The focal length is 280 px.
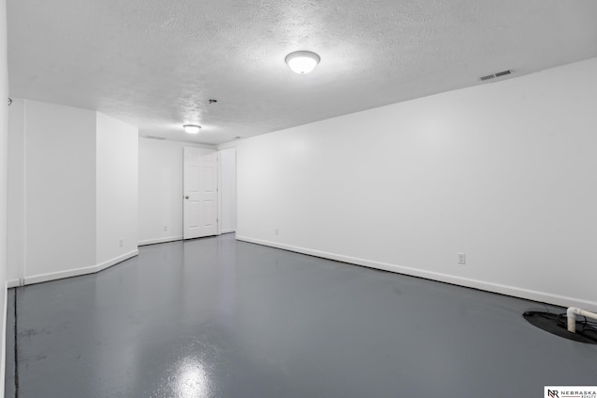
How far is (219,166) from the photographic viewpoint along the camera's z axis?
722 centimetres

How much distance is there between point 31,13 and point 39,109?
7.70 ft

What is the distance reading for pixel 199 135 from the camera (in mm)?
5880

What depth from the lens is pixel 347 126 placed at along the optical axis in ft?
14.7

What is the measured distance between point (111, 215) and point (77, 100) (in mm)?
1741

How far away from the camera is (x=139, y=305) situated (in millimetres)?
2831

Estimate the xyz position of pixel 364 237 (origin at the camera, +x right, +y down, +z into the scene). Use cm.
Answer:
(102, 60, 429)

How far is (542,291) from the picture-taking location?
2.86 meters

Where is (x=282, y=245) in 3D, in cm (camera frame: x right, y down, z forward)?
(-32, 92, 555)

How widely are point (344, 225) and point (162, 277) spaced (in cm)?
279

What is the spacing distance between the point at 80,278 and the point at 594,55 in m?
6.24

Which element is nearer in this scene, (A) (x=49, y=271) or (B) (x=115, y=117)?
(A) (x=49, y=271)

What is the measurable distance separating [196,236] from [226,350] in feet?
16.8

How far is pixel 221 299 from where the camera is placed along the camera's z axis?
2978 millimetres

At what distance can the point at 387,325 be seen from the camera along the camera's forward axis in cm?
240

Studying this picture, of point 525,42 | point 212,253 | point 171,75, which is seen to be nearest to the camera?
point 525,42

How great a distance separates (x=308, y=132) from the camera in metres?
5.05

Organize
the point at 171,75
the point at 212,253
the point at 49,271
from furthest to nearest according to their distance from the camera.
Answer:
the point at 212,253 → the point at 49,271 → the point at 171,75

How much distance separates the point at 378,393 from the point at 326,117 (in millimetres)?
3932

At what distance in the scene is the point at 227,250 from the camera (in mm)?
5417

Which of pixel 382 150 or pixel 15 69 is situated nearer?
pixel 15 69

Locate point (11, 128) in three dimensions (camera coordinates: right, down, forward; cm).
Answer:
(-356, -87, 344)

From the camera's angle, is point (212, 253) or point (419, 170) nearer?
point (419, 170)
